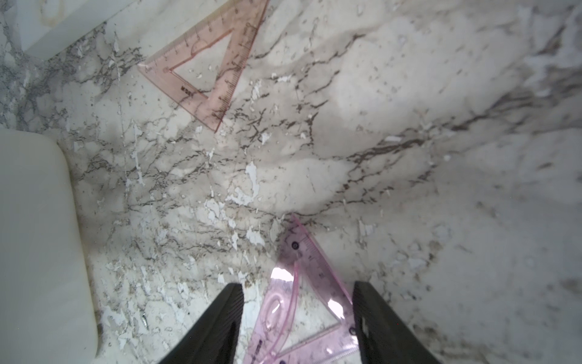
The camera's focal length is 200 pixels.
Order point [298, 309] and point [446, 16] by distance to the camera: which is closest?
Point [446, 16].
Give the depth of point [77, 248] relative to the camera. [cm]
About 19.0 cm.
How far does the camera sit from point [381, 249]? [cm]
About 9.4 cm.
Please verify whether the lens is less than 6.5 cm from point [224, 206]. Yes or no?
No.
